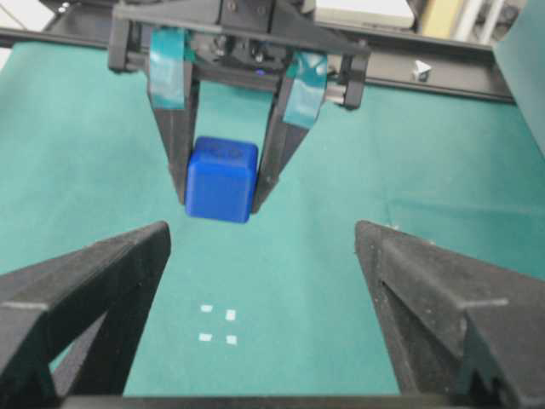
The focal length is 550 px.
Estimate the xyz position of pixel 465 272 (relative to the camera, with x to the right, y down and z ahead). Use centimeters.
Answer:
(3.8, 1.2, 10.8)

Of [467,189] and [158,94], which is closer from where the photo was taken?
[158,94]

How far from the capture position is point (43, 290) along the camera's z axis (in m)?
0.096

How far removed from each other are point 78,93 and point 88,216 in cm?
20.7

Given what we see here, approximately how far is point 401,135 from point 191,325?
0.373 metres

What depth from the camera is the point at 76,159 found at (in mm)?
545

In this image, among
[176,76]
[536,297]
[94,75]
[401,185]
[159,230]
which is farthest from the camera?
[94,75]

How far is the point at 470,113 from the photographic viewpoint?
28.61 inches

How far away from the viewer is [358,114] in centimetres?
68.7

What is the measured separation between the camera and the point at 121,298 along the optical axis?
0.124m

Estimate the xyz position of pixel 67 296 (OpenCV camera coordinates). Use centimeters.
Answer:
(-3.4, 1.4, 9.5)

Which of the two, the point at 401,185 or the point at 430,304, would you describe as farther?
the point at 401,185

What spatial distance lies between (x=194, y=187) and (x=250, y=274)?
0.210m

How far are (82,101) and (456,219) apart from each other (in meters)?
0.425

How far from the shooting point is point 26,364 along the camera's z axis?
0.271 ft

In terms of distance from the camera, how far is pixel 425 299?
10.6cm

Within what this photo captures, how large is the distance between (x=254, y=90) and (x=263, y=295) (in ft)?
1.065

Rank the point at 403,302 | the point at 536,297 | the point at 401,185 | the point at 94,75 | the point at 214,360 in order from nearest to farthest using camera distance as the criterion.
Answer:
the point at 536,297 < the point at 403,302 < the point at 214,360 < the point at 401,185 < the point at 94,75

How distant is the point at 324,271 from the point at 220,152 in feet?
0.779

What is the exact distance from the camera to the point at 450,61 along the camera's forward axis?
0.820 meters

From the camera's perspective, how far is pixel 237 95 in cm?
68.2

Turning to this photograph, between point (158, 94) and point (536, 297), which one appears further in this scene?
point (158, 94)

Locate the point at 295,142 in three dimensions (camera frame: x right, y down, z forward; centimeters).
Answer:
(1.3, -3.5, 27.7)
